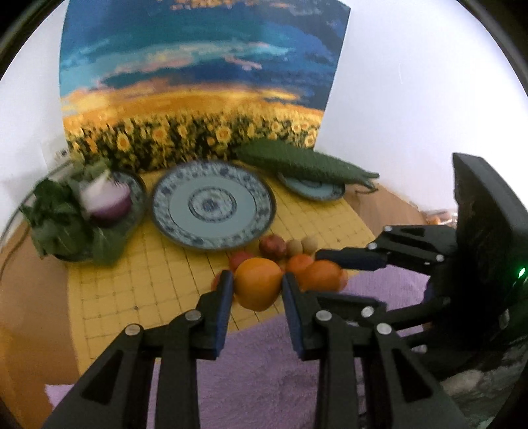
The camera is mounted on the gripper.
Operator: Identify whichever of the long green bumpy gourd at [272, 155] and the sunflower painting at [164, 84] lies farther from the camera.
Robot: the long green bumpy gourd
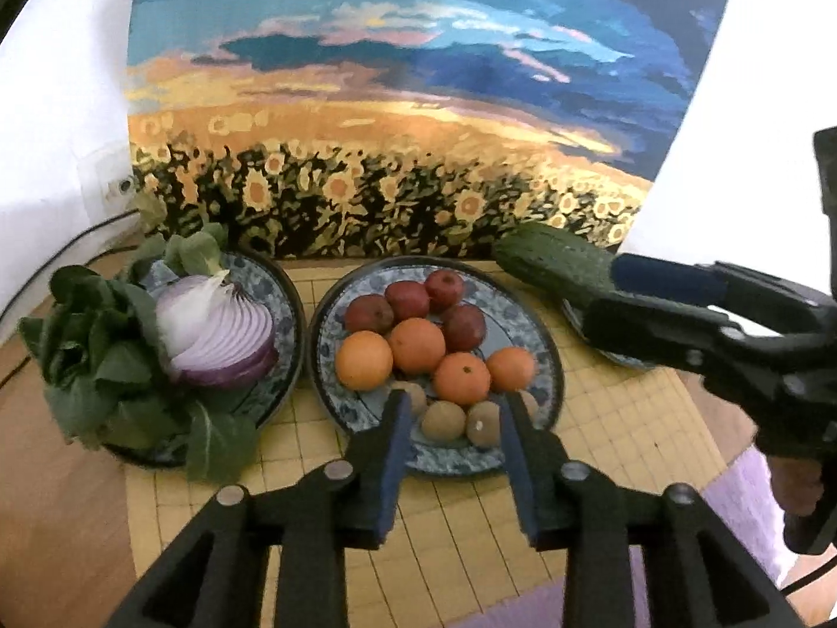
Operator: Identify whichever of the orange at [364, 357] and the fruit plate at [511, 322] lies farther from the camera.
Robot: the fruit plate
